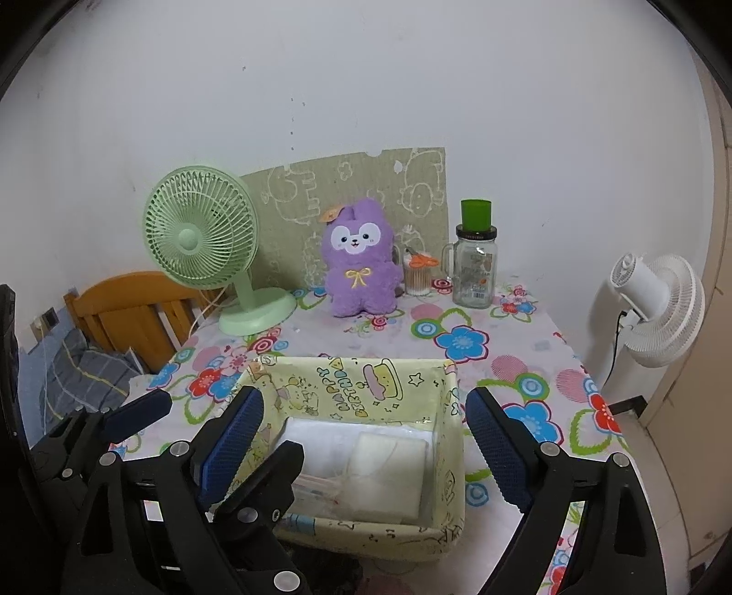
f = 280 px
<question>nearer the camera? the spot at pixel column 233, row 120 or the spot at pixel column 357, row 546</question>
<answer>spot at pixel column 357, row 546</answer>
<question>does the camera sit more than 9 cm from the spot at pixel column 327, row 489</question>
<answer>yes</answer>
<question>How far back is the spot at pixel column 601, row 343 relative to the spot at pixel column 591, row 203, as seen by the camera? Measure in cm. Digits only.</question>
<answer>18.7</answer>
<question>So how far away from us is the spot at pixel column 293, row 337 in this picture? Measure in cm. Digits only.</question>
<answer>47.8</answer>
